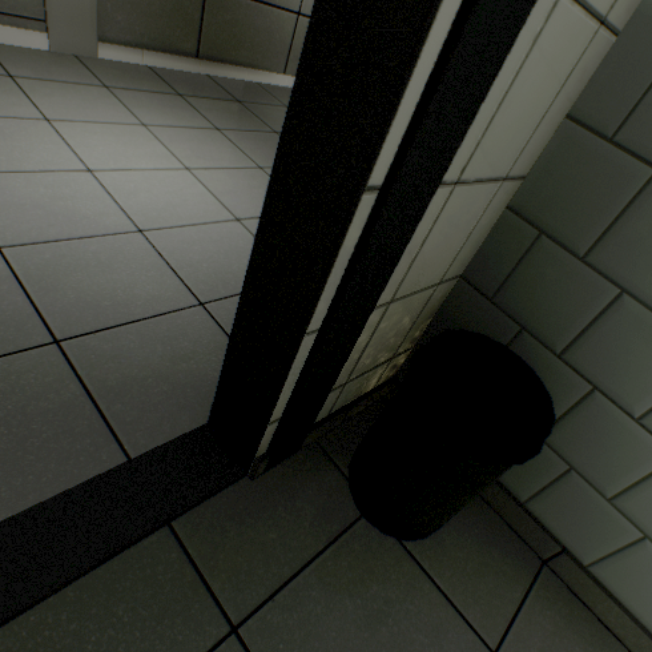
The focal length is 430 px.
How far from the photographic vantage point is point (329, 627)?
1051 mm

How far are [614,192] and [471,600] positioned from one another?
1.18 metres

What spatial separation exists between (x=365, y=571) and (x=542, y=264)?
0.99 meters

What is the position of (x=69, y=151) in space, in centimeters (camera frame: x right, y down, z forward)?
(-125, -86, 222)

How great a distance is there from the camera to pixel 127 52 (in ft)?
10.7

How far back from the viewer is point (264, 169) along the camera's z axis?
280 centimetres

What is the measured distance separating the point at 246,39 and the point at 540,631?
4421 mm

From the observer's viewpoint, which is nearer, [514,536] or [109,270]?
[514,536]

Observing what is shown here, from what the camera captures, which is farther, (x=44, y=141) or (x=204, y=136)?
(x=204, y=136)

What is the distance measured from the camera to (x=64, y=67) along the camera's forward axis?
2.89 m

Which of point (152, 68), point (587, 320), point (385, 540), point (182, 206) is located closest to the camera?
point (587, 320)

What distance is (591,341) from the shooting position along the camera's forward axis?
1092 millimetres

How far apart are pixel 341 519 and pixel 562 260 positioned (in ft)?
3.18

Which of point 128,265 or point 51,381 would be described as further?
point 128,265

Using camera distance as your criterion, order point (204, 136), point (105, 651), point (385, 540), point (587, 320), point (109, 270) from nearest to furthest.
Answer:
point (105, 651)
point (587, 320)
point (385, 540)
point (109, 270)
point (204, 136)

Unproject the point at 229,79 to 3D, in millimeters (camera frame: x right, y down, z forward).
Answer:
(-826, -2159, 3862)

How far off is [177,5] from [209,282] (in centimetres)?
267

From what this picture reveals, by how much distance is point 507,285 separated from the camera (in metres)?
1.22

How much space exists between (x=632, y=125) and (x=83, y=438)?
5.17 feet

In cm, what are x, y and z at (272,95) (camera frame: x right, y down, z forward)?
(-47, -209, 396)

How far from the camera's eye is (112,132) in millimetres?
2493

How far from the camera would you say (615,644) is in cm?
123

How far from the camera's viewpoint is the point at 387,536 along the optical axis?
49.8 inches
